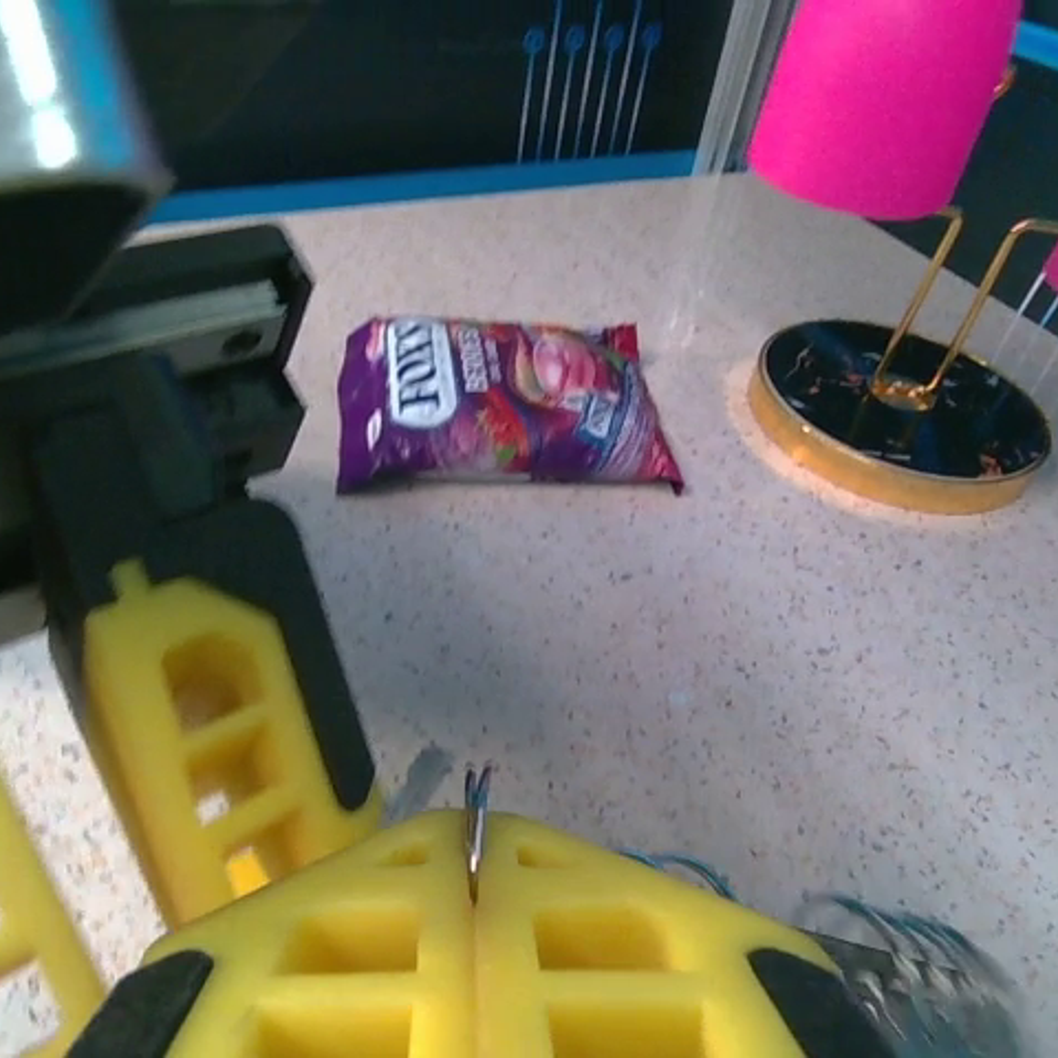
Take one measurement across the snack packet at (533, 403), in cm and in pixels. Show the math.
Physical span ≈ 15.7 cm
Edges: (339, 405), (652, 403)
Apparent span = √((652 − 339)² + (405 − 403)²) = 313 px
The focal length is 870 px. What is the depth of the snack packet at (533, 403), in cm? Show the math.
Distance from the camera = focal length × physical span ÷ apparent span = 870 × 15.7 ÷ 313 = 43.6 cm
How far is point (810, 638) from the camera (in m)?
0.36
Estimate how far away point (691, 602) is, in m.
0.37
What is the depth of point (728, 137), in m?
0.78
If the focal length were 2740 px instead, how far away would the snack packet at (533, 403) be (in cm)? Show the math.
Distance from the camera = focal length × physical span ÷ apparent span = 2740 × 15.7 ÷ 313 = 137.4 cm
